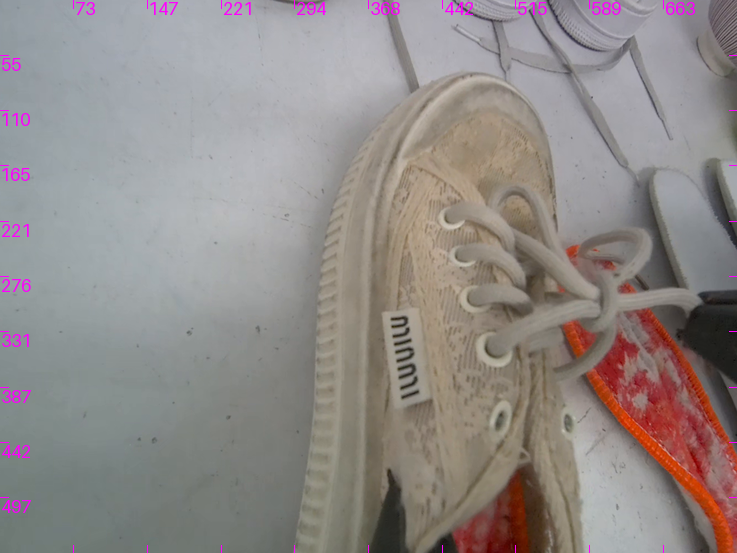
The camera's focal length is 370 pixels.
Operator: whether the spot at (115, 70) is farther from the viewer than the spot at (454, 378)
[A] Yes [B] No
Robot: [A]
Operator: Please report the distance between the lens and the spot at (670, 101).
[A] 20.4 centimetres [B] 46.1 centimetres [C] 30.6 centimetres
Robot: [C]
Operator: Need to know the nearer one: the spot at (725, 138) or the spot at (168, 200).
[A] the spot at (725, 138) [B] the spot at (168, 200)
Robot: [B]
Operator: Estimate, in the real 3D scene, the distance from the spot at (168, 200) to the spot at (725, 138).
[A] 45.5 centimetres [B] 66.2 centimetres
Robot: [A]
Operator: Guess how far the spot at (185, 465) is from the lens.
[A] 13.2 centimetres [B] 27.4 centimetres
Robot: [A]
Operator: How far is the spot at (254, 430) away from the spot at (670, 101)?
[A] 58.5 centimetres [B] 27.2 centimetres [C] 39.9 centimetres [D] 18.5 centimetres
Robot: [C]
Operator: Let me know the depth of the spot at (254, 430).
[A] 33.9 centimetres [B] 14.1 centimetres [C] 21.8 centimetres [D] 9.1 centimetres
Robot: [B]
